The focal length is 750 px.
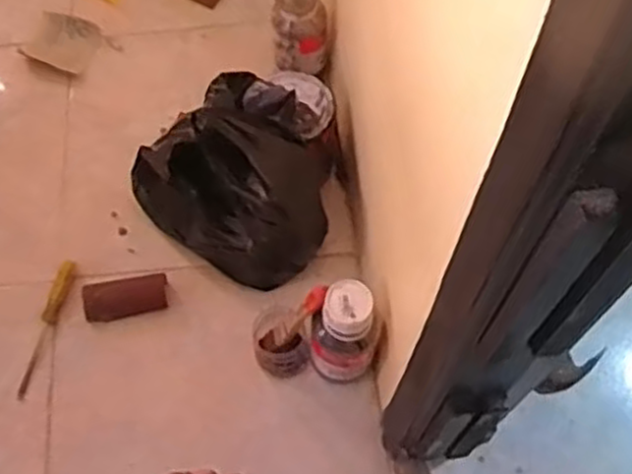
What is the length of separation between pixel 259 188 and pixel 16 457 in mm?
414

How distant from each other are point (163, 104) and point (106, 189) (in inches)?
5.94

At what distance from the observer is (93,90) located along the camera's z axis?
3.522 feet

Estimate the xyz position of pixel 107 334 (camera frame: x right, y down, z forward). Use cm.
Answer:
(-25.2, 11.9, 90.1)

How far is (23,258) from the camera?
0.975 m

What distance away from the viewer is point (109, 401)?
0.867 meters

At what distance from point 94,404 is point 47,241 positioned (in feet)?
0.812

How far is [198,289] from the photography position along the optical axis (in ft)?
3.032

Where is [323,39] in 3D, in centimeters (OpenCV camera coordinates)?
(1.0, -26.6, 101.6)

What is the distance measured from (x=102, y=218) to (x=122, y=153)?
0.098m

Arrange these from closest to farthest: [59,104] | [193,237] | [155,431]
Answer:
[155,431] → [193,237] → [59,104]

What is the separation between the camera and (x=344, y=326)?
0.748 metres

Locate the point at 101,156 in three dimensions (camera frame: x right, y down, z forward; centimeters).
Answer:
(-29.9, -11.2, 103.6)

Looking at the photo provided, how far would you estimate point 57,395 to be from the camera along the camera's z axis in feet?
2.864

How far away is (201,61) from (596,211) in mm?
861

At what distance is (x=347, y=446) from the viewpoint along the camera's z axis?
0.853m

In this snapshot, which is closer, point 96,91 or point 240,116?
point 240,116

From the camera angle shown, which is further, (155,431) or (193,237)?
(193,237)

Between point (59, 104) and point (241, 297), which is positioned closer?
point (241, 297)

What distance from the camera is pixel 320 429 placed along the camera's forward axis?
858 mm

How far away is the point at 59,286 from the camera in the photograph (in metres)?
0.922

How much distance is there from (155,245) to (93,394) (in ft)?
0.682

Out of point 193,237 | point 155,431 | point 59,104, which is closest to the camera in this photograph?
point 155,431
